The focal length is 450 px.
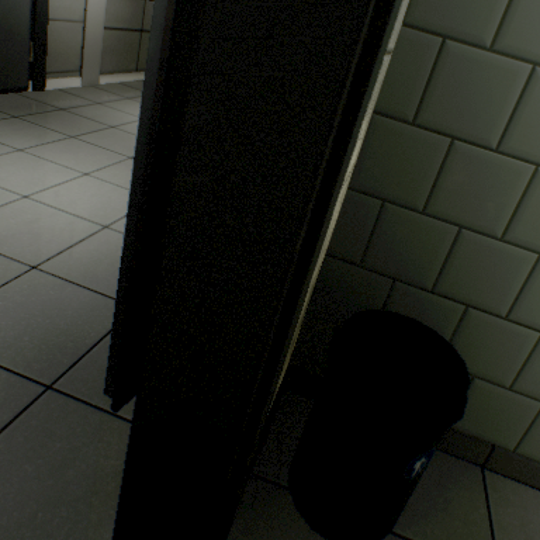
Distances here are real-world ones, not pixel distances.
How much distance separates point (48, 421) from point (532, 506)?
163 centimetres

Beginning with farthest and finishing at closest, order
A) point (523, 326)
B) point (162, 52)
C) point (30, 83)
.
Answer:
point (30, 83) > point (523, 326) > point (162, 52)

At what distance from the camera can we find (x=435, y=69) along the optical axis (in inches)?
46.0

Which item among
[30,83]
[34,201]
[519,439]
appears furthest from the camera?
[30,83]

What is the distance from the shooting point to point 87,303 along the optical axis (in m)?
1.98

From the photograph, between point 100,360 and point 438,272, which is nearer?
point 438,272

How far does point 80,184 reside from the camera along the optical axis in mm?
2870

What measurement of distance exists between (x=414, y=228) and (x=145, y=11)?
531cm

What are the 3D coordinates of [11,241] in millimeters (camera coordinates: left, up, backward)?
(1195, 156, -2226)

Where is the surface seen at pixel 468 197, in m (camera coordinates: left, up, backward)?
(-0.61, 0.22, -1.30)

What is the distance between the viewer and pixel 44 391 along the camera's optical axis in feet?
5.21

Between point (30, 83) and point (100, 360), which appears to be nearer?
point (100, 360)

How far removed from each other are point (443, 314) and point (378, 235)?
352 millimetres

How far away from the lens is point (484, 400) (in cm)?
160

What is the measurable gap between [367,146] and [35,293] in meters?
1.48

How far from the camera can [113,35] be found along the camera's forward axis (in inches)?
195

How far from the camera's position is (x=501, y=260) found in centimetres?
136

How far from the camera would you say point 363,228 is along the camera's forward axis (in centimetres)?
145

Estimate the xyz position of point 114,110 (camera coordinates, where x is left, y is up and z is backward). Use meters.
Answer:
(1.49, 1.58, -4.36)

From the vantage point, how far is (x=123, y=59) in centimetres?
528

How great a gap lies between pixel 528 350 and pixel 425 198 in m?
0.63

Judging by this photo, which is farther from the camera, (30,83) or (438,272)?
(30,83)

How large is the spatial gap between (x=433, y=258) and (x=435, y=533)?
845 millimetres
